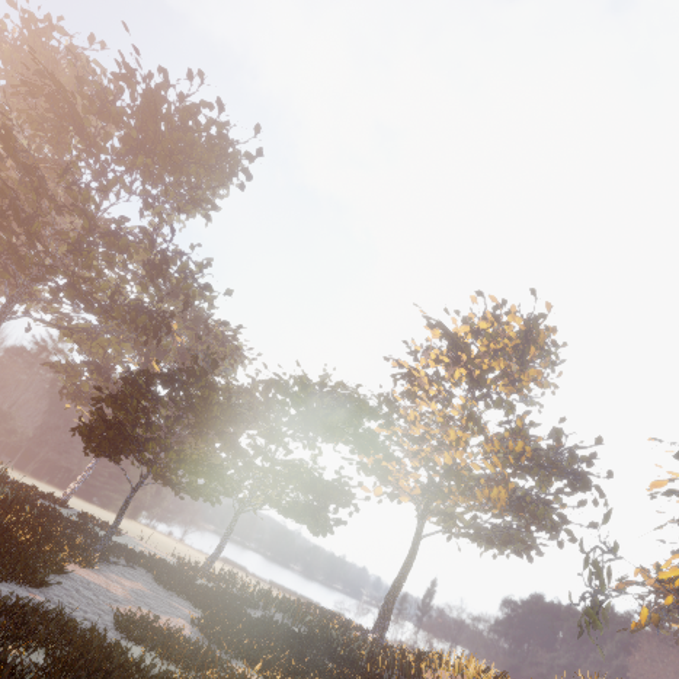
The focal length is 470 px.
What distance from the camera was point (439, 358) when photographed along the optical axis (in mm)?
43167

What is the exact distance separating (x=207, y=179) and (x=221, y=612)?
27.8 m

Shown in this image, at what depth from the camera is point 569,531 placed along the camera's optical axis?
39609 mm

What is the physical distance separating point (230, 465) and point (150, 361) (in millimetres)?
23067

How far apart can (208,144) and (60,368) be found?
21952 mm

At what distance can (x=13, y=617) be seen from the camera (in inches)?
298

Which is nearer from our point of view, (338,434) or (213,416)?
(213,416)

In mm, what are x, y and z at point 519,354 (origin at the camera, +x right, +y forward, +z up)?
(17255, 45124, -1664)

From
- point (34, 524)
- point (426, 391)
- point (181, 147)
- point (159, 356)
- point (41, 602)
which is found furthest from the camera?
point (426, 391)

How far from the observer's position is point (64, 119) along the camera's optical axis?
28.8 m

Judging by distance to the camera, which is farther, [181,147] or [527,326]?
[527,326]

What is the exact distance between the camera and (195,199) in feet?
111

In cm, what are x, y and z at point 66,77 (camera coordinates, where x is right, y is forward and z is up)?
(-2304, 4105, 2169)

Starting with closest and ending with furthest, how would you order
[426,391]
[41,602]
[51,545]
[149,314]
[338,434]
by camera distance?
1. [41,602]
2. [51,545]
3. [149,314]
4. [338,434]
5. [426,391]

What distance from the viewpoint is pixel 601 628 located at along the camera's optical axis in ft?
66.2

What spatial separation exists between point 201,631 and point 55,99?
3158cm

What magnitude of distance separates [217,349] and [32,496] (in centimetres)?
2053

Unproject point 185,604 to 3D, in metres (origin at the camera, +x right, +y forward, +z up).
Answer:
(-5.81, 16.45, -10.01)

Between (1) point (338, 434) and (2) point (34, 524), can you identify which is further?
(1) point (338, 434)

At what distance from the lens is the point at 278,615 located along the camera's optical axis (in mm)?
24847

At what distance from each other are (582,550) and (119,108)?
1384 inches

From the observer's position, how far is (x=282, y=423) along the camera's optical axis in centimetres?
3531

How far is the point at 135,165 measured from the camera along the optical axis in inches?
1136
